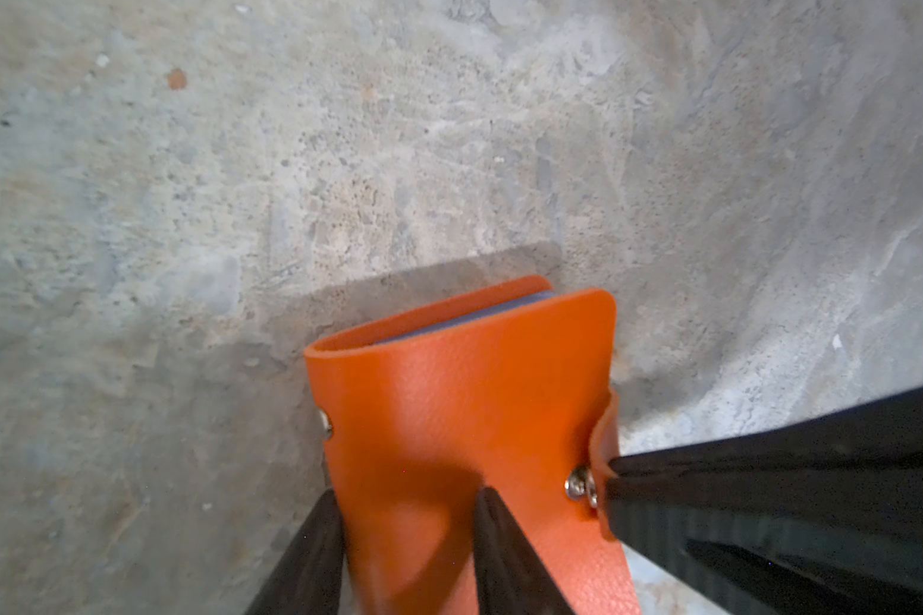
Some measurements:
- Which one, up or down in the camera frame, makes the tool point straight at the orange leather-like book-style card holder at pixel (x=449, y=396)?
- Up, in the camera frame.
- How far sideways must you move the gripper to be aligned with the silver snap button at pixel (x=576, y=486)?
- Roughly 1.8 inches to the right for the silver snap button at pixel (x=576, y=486).
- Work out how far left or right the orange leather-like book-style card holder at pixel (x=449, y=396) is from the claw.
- For the orange leather-like book-style card holder at pixel (x=449, y=396): 0.4 inches to the right.
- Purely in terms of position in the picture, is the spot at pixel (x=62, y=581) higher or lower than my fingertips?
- In the picture, the spot at pixel (x=62, y=581) appears lower than the fingertips.
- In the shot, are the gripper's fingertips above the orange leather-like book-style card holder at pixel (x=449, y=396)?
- No.
